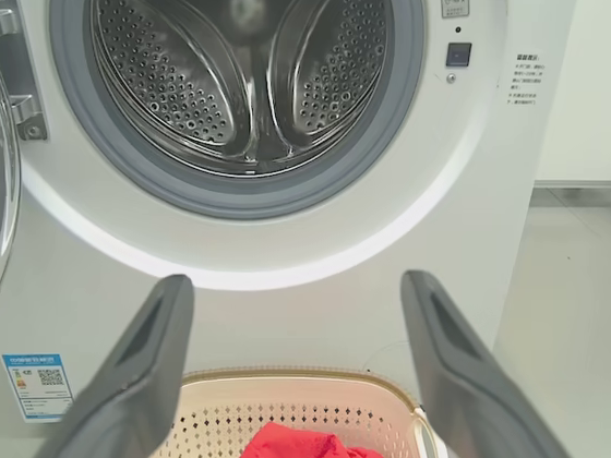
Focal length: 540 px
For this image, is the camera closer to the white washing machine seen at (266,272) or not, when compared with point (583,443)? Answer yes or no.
Yes.

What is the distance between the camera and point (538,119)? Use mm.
487

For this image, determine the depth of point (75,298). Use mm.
531

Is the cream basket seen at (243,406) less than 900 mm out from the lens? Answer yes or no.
Yes.

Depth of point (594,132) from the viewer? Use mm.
1175

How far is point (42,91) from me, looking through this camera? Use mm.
441

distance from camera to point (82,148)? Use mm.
473

